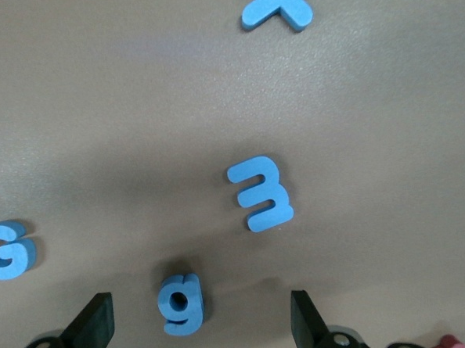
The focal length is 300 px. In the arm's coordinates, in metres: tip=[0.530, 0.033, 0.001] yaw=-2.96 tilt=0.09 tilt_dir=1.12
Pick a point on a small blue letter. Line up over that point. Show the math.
Small blue letter: at (179, 296)
Where the gripper would land: (202, 296)
Error right in the picture ~ -0.014 m
Error up in the picture ~ -0.005 m
Picture right, in the arm's axes = (cos(yaw), sin(yaw)) = (cos(-2.96), sin(-2.96)) = (-0.984, -0.181)
Picture up, in the arm's axes = (-sin(yaw), cos(yaw)) = (0.181, -0.984)
Move = error right * picture right + error up * picture up = -0.014 * (-0.984, -0.181) + (-0.005) * (0.181, -0.984) = (0.013, 0.007) m
Target = tip + move = (0.530, 0.033) + (0.013, 0.007) = (0.543, 0.040) m
Length of the move = sqrt(0.013**2 + 0.007**2) = 0.015 m
Lined up before the move (within 0.02 m)? 0.015 < 0.02, so yes
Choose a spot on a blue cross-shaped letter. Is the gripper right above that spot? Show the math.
Blue cross-shaped letter: at (294, 9)
Where the gripper would land: (202, 296)
Error right in the picture ~ 0.044 m
Error up in the picture ~ 0.140 m
Picture right, in the arm's axes = (cos(yaw), sin(yaw)) = (cos(-2.96), sin(-2.96)) = (-0.984, -0.181)
Picture up, in the arm's axes = (-sin(yaw), cos(yaw)) = (0.181, -0.984)
Move = error right * picture right + error up * picture up = 0.044 * (-0.984, -0.181) + 0.140 * (0.181, -0.984) = (-0.018, -0.146) m
Target = tip + move = (0.530, 0.033) + (-0.018, -0.146) = (0.512, -0.113) m
Length of the move = sqrt((-0.018)**2 + (-0.146)**2) = 0.147 m
Lined up (within 0.02 m)? 0.147 >= 0.02, so no
